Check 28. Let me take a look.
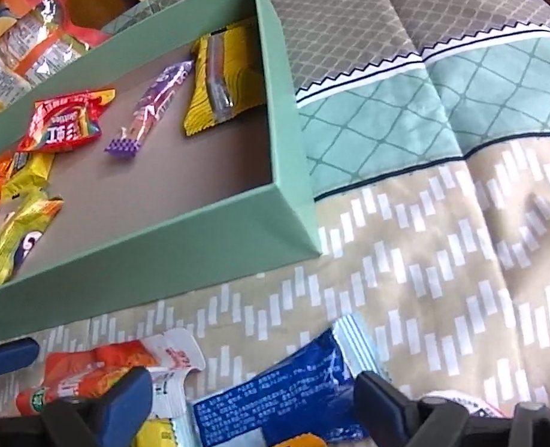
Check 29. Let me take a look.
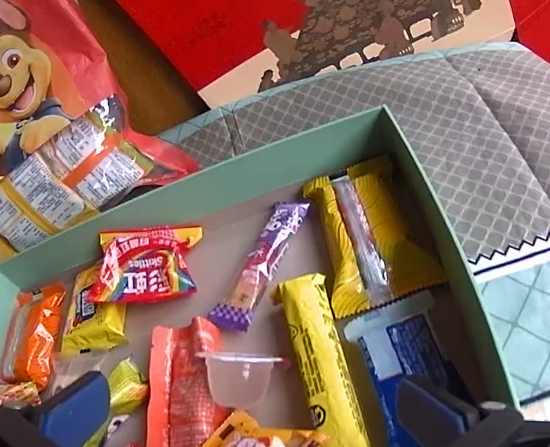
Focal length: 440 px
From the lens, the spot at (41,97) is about 0.36 metres away.
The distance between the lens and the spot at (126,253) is 0.32 metres.
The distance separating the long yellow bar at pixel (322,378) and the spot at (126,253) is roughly 0.18 metres.
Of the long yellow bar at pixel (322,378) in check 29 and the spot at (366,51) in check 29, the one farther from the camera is the spot at (366,51) in check 29.
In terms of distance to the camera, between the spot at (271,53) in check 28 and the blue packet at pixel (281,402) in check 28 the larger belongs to the spot at (271,53) in check 28.
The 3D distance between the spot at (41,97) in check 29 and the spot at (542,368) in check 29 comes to 0.44 metres.
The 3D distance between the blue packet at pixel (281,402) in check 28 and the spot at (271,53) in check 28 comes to 0.19 metres.
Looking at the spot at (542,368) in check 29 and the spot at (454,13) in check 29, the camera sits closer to the spot at (542,368) in check 29.
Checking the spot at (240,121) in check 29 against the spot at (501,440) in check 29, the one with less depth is the spot at (501,440) in check 29.
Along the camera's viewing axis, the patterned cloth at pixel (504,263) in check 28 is 0.17 metres out.
